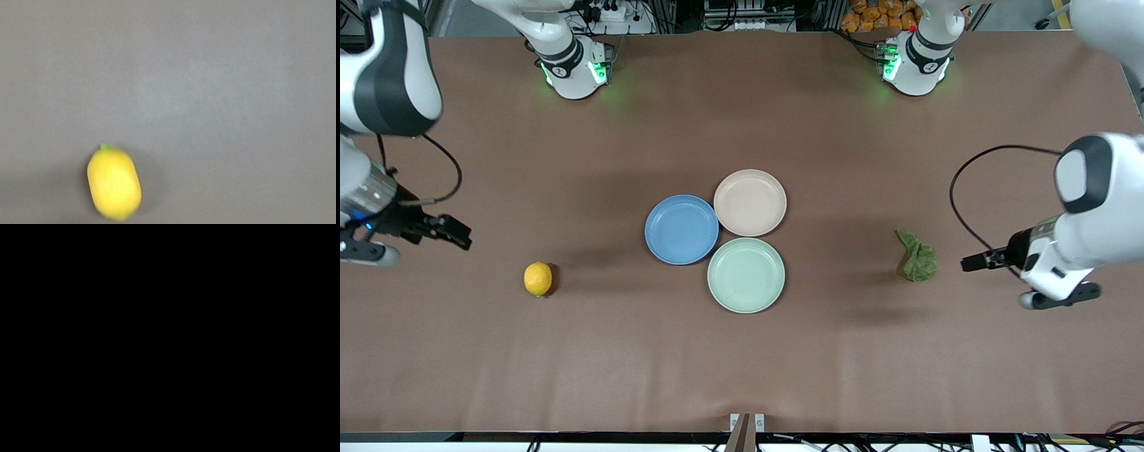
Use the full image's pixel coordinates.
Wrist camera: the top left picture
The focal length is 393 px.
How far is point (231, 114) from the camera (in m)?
0.505
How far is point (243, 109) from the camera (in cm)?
50.5
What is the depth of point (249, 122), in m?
0.506
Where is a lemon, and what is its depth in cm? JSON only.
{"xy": [113, 183], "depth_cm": 43.6}
